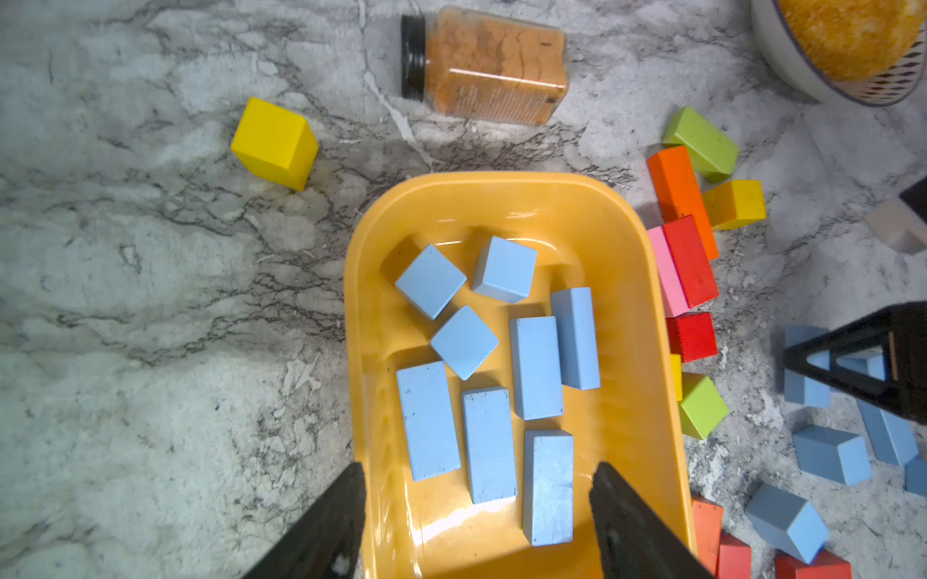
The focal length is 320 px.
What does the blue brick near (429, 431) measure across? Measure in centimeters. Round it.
Just about 3 cm.

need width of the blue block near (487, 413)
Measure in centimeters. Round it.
Looks like 3 cm.

